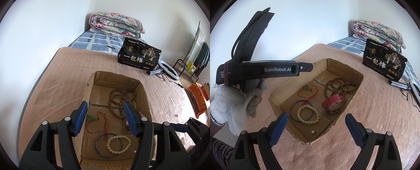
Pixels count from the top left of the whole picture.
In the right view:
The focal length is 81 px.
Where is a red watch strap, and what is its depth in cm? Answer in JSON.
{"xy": [333, 101], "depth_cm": 18.0}
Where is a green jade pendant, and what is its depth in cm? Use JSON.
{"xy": [307, 87], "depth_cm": 28.4}
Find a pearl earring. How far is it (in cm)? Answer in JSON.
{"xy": [313, 132], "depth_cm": 18.6}
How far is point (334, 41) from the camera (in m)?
0.674
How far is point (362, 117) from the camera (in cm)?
20.0
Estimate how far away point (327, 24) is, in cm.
48.9
